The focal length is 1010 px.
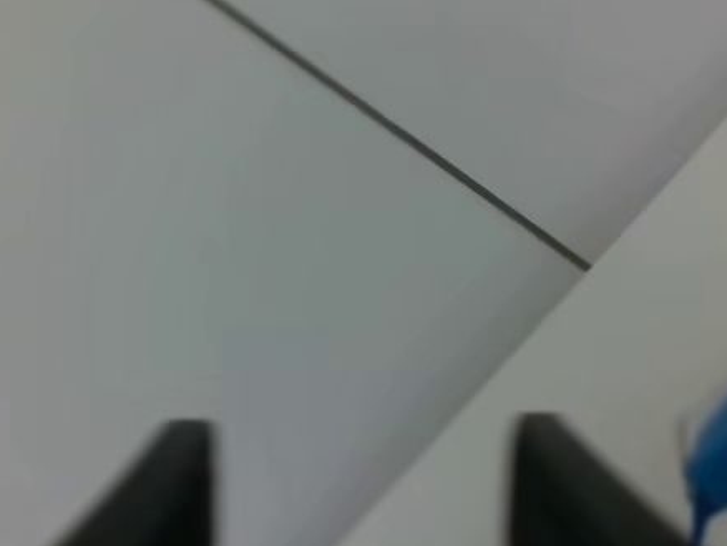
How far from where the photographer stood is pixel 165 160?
0.259 metres

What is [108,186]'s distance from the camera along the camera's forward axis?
10.26 inches

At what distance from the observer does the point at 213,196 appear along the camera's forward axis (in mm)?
256

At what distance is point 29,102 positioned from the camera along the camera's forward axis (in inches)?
10.50

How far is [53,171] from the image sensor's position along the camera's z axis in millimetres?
263

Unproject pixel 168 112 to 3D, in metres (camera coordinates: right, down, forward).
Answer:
(-0.051, -0.042, 0.260)

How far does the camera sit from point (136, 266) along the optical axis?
25.7 centimetres

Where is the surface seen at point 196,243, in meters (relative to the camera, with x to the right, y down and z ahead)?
(-0.042, -0.008, 0.255)

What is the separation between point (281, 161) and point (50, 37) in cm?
7.4

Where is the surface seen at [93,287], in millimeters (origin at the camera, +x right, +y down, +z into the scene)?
(-69, 4, 258)

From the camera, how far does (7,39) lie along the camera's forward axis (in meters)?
0.270

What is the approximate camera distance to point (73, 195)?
0.262 meters

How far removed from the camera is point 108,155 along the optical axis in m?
0.261
